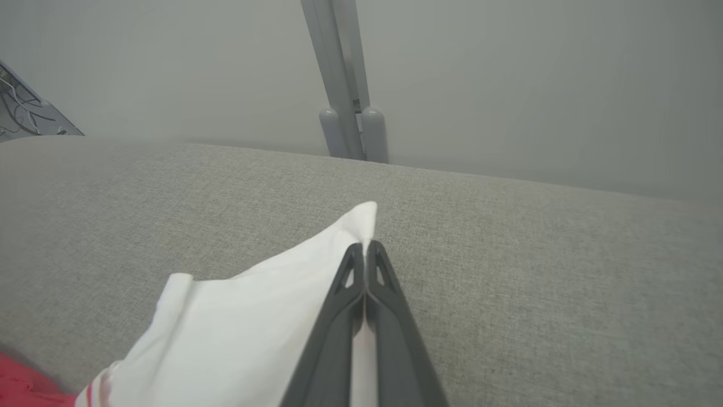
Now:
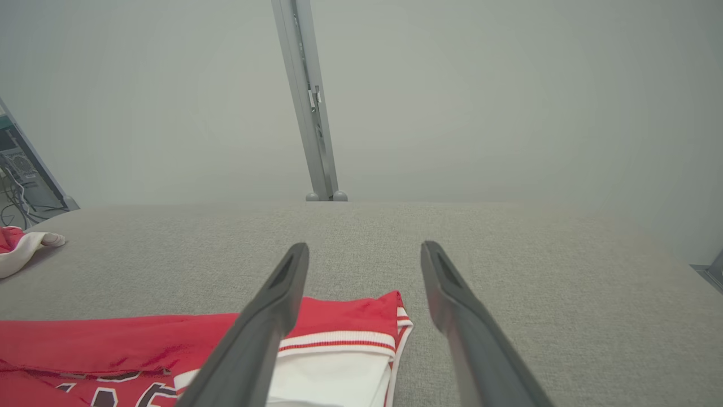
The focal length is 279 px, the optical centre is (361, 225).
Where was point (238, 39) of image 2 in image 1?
out of view
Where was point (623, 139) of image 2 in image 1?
out of view
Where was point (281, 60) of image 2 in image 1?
out of view
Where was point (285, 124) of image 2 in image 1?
out of view
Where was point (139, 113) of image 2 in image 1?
out of view
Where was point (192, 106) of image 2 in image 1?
out of view
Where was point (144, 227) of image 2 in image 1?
[58, 214]
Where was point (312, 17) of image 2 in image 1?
out of view
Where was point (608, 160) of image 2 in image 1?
out of view
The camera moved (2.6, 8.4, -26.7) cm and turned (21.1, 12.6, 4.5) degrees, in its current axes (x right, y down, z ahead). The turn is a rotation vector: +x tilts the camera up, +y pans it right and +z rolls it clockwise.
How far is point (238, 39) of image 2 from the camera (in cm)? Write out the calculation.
In image 1: out of view, so can't triangulate
Depth by eye ≈ 57.6 cm
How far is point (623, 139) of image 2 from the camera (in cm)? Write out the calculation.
In image 1: out of view, so can't triangulate
Depth by eye ≈ 53.1 cm
